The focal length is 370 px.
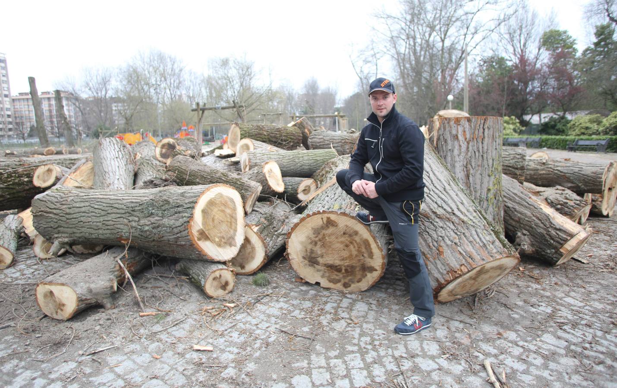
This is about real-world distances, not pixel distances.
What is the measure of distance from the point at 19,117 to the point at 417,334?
155 feet

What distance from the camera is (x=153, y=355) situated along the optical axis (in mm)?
2744

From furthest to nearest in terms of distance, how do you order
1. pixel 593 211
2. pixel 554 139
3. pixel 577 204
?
pixel 554 139
pixel 593 211
pixel 577 204

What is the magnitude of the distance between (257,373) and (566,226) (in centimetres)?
369

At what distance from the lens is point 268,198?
18.2 ft

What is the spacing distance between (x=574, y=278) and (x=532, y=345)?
5.50 ft

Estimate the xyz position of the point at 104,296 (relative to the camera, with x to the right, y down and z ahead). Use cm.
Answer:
(-186, 94, 339)

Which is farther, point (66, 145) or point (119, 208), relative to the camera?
point (66, 145)

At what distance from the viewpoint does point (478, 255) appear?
3.01 m

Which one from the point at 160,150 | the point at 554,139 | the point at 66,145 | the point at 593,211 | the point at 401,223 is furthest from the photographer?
the point at 66,145

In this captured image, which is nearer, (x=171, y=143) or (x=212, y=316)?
(x=212, y=316)

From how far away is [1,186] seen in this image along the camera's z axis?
5.44m

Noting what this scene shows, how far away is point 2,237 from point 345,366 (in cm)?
466

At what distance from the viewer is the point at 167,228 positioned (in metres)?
3.58

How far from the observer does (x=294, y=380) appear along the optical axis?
244cm

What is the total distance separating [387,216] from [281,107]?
106ft

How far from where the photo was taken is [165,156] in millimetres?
7633

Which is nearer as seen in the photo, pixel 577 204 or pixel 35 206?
pixel 35 206

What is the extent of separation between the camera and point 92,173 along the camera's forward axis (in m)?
6.41

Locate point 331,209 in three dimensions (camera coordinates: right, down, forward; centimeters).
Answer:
(24, 16, 383)

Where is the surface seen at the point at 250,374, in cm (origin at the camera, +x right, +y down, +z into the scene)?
(-39, 121, 250)

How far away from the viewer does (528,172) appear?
21.4 feet

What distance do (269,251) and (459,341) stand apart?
2215mm
